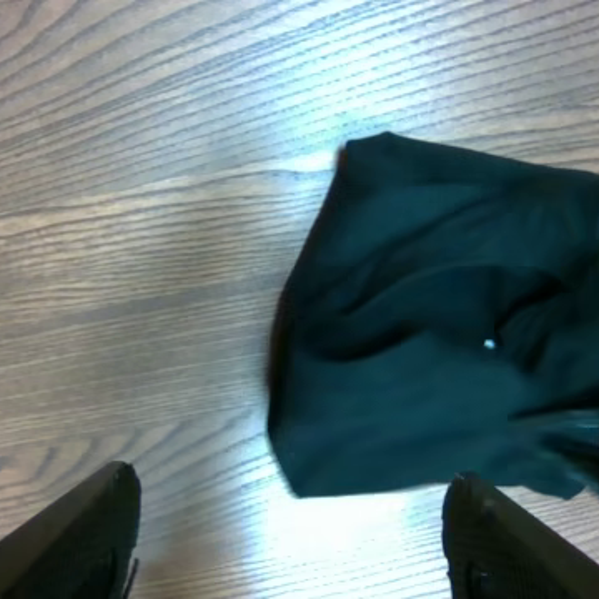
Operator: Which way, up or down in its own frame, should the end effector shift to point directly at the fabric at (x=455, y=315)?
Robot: down
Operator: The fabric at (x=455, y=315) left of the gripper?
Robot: no
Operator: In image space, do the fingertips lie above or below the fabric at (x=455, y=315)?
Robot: below
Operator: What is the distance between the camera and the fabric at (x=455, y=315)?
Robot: about 371 millimeters
